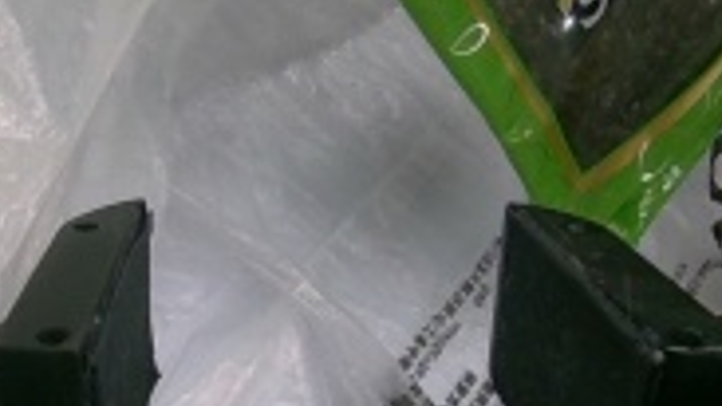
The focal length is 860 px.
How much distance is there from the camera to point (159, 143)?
7.24 inches

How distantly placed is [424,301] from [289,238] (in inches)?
1.43

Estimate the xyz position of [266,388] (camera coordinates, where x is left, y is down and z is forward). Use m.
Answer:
(0.019, 0.037, 0.170)

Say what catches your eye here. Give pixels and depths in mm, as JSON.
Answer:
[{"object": "bag", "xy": [274, 380], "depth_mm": 172}]

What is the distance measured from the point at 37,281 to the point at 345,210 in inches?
4.90

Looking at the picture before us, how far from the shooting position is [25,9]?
0.180 m

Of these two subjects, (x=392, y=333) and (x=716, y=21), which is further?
(x=392, y=333)

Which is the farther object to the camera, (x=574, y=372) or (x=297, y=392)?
(x=297, y=392)

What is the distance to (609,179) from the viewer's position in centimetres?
16.7

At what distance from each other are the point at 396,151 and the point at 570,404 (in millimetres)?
134

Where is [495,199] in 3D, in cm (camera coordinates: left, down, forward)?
(-3.4, -0.1, 23.3)

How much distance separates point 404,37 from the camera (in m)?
0.243

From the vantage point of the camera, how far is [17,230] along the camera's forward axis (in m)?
0.158

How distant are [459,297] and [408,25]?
8.1 centimetres

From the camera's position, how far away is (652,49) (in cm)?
16.7

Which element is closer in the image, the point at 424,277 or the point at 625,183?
the point at 625,183

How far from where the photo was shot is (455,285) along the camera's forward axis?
0.211 meters

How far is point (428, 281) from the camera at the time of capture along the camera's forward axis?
0.208 m
